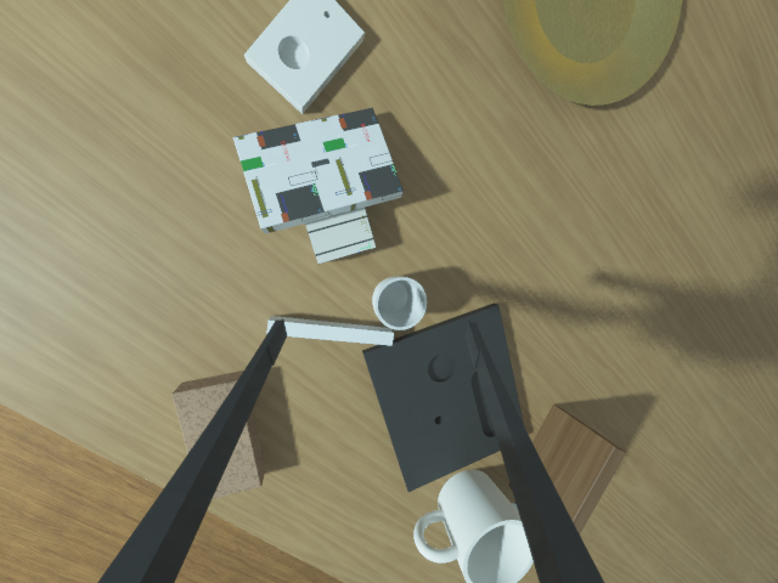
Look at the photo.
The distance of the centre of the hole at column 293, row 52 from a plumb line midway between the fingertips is 200 mm.
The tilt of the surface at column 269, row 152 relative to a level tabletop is 19 deg.
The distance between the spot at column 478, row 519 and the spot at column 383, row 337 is 193 mm.
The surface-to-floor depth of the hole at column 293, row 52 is 8 mm.
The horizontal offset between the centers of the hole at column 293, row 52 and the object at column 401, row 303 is 211 mm.
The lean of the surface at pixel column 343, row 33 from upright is 90 deg.
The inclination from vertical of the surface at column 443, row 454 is 90 deg.
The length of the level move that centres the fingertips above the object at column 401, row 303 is 35 mm.
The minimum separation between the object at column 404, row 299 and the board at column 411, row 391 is 23 mm.
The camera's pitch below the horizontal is 74 deg.
